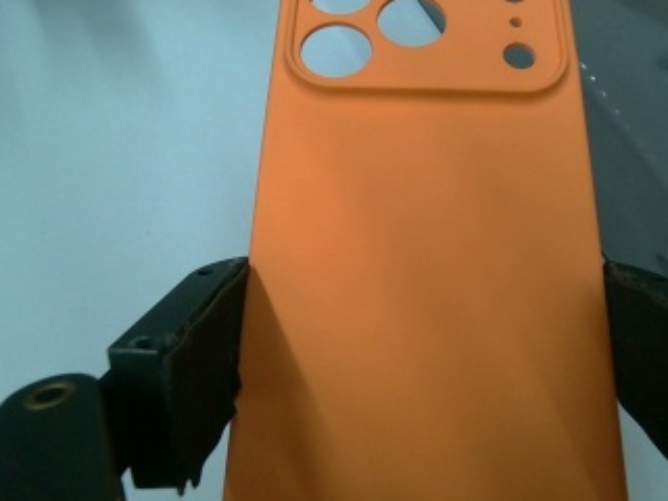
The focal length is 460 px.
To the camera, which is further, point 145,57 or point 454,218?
point 145,57

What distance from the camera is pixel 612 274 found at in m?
0.077

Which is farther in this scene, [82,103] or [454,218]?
[82,103]

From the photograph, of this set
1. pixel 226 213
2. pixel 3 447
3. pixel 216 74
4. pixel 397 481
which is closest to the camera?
pixel 3 447

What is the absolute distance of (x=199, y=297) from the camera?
7.5 centimetres

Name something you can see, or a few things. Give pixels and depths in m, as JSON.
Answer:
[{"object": "case", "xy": [426, 291], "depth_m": 0.081}]

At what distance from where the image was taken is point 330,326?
0.081 meters

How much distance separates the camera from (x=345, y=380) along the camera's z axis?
0.078 meters

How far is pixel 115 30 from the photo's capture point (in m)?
0.225

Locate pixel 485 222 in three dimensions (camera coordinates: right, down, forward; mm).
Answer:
(28, -5, 83)

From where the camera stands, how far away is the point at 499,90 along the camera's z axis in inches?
3.47

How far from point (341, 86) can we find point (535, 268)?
0.052m

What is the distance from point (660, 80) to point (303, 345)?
0.206 m

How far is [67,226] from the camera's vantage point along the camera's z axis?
7.45 inches

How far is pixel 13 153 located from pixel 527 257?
21.4cm

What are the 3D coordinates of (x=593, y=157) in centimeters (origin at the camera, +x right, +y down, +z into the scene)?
(10.7, -3.8, 17.6)

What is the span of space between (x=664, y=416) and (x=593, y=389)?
1.1cm

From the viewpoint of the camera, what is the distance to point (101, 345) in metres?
0.170
